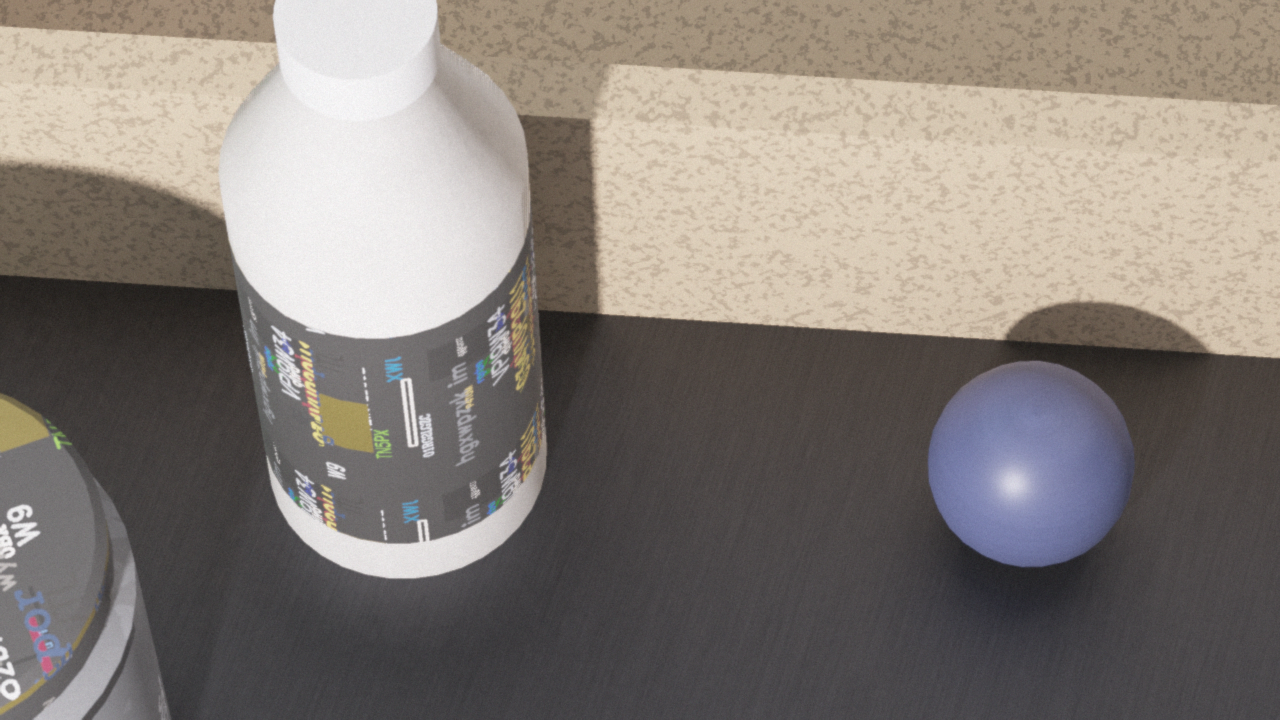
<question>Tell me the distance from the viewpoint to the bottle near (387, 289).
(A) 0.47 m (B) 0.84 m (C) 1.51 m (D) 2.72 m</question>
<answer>B</answer>
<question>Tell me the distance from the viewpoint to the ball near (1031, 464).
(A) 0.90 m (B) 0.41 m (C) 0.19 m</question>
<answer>A</answer>
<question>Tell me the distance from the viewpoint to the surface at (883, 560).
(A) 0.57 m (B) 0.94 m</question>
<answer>B</answer>
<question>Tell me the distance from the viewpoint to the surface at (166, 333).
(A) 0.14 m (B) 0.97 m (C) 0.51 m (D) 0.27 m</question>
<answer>B</answer>
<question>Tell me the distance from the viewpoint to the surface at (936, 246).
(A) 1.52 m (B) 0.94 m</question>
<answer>B</answer>
